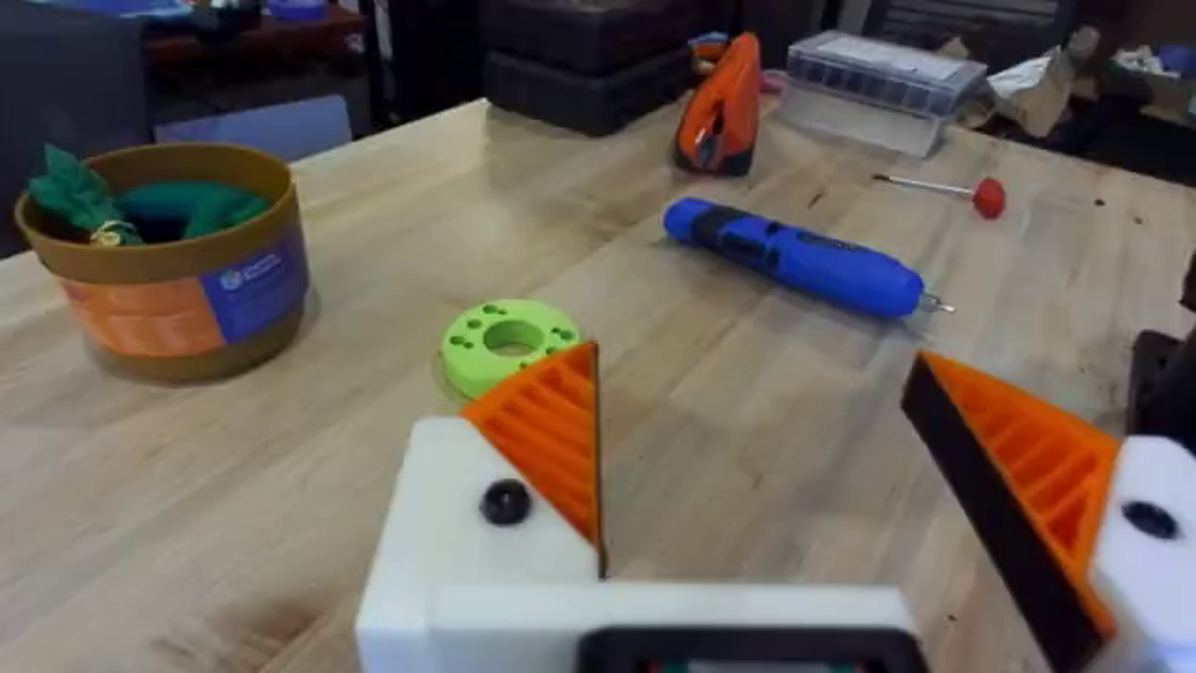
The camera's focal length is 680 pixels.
**Edge to edge, how wide is the screwdriver near (828, 268)?**
0.04 metres

**Please estimate the real-world length of the screwdriver near (828, 268), taking its longest visible dimension.**
0.24 metres

**I'm trying to tell which is farther from the camera, the bucket near (184, 305) or the dark screw near (509, 498).**
the bucket

